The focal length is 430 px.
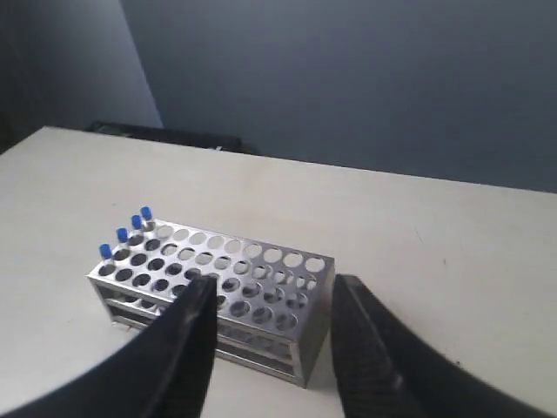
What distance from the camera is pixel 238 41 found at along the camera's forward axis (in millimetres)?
967

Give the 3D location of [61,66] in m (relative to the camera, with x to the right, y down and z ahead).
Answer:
(-0.682, -0.394, 1.368)

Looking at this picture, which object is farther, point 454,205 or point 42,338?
point 454,205

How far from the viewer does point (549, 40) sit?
69.6 centimetres

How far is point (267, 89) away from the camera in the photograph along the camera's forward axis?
1.009 metres

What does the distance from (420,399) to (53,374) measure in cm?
55.5

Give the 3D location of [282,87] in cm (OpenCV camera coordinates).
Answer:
(1.2, -23.8, 98.5)

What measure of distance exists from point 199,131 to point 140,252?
28.74 inches

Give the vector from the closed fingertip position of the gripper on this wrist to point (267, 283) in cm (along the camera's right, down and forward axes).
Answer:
(-1.0, 6.7, 33.9)

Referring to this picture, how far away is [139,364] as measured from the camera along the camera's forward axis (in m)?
0.073

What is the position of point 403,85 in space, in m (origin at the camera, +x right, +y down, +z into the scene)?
(0.248, -0.208, 0.850)

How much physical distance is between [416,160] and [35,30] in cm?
119.3

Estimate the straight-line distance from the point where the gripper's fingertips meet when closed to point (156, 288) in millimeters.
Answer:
397

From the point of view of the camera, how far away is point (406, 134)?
913mm

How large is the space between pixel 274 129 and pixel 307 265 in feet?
2.094

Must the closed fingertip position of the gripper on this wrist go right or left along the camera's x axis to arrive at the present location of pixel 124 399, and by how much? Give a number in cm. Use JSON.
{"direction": "left", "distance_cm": 2.1}

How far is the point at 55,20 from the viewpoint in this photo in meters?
1.255

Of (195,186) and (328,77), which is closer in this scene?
(195,186)

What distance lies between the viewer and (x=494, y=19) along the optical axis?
71.3cm

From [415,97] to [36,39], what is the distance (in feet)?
3.836

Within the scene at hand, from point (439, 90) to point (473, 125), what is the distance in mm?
99

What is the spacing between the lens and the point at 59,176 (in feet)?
2.871

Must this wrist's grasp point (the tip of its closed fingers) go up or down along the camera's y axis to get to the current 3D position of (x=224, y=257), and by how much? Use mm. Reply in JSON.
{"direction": "down", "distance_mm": 46}

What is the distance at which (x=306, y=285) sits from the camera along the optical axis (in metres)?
0.448

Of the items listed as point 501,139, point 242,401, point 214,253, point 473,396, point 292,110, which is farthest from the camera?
point 292,110

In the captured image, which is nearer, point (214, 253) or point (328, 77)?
point (214, 253)

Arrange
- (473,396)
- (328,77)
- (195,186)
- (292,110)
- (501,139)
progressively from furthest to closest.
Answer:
(292,110) → (328,77) → (501,139) → (195,186) → (473,396)
